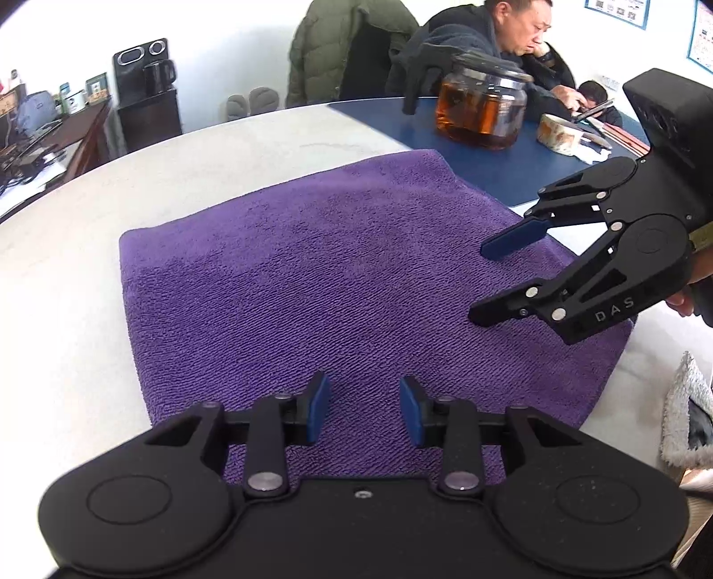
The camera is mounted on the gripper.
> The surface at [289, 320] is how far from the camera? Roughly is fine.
18 cm.
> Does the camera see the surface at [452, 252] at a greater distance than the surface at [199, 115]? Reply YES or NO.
NO.
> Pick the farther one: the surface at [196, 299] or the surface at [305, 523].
The surface at [196, 299].
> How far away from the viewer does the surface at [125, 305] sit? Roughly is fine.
17 cm.
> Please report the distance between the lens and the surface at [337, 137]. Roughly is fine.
38 cm.
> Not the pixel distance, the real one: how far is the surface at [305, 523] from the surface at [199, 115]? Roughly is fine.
200 cm.
